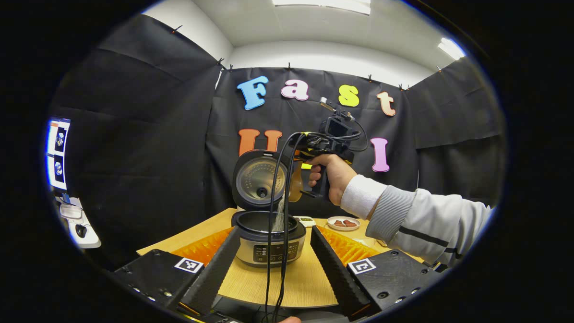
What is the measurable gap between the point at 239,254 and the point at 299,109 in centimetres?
105.7

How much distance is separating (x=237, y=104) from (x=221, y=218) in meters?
0.93

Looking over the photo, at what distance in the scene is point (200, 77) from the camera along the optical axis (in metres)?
0.87

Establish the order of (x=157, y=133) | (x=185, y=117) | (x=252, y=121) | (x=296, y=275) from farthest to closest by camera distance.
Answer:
1. (x=252, y=121)
2. (x=185, y=117)
3. (x=157, y=133)
4. (x=296, y=275)

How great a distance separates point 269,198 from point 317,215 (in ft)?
1.96

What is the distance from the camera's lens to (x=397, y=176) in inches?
36.29

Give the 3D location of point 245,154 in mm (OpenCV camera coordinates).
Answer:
(-140, -27, 496)

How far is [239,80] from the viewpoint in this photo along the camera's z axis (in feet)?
3.67

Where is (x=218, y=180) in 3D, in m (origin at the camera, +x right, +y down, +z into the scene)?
(-0.497, 0.159, 1.030)

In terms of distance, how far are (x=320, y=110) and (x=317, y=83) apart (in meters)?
0.29

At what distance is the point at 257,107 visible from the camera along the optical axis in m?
1.08

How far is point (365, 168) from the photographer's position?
3.286 ft

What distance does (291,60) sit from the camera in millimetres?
1428

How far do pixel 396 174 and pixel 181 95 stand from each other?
5.416 feet

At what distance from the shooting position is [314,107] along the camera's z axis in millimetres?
1069

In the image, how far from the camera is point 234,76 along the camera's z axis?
3.691 ft

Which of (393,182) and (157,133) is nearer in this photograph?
(157,133)

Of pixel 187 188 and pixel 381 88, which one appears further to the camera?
pixel 381 88

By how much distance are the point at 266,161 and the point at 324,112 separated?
768 mm

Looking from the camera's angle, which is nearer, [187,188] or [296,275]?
[296,275]

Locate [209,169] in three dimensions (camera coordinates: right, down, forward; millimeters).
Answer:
(-566, 68, 1026)

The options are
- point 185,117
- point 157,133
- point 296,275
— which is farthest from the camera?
point 185,117

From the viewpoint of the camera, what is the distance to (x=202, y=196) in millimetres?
973
